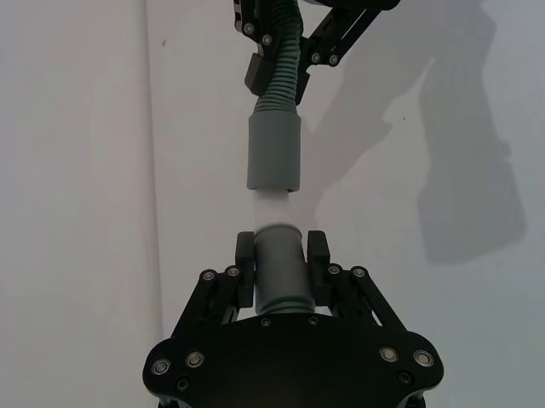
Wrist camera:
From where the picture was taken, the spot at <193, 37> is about 0.409 m away.
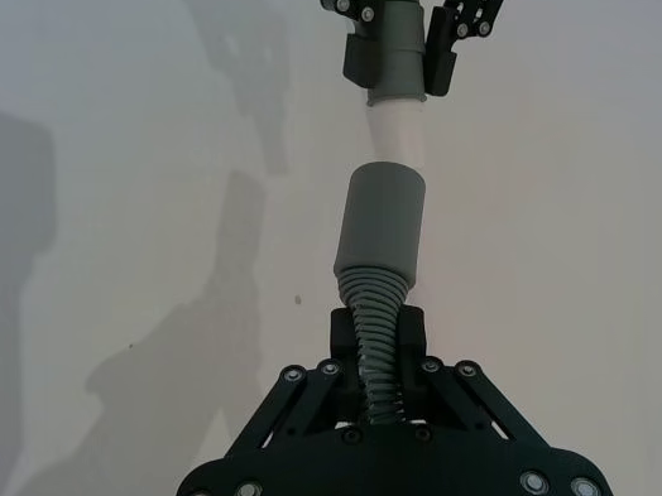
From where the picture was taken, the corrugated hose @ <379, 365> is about 0.154 m away.
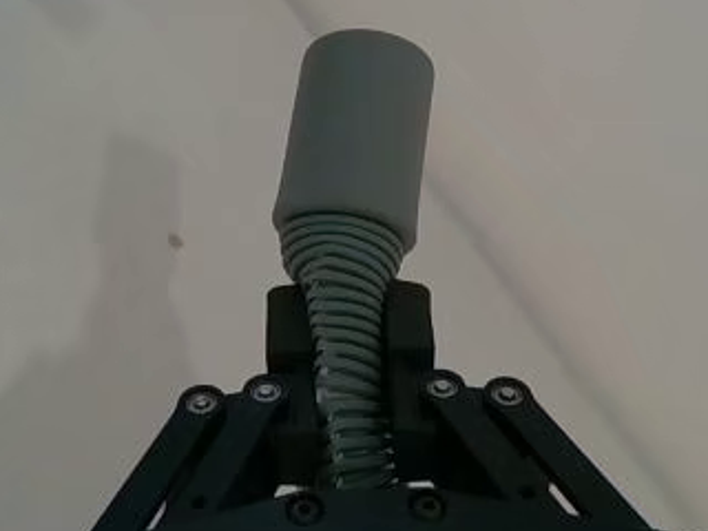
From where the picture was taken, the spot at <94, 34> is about 0.301 m away.
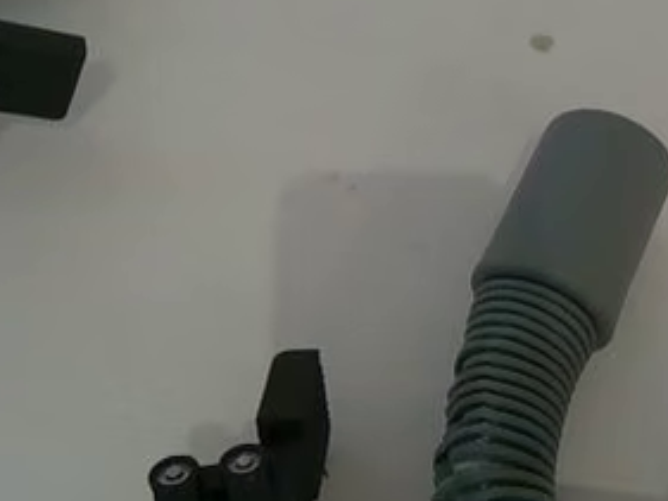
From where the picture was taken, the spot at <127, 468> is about 0.185 m away.
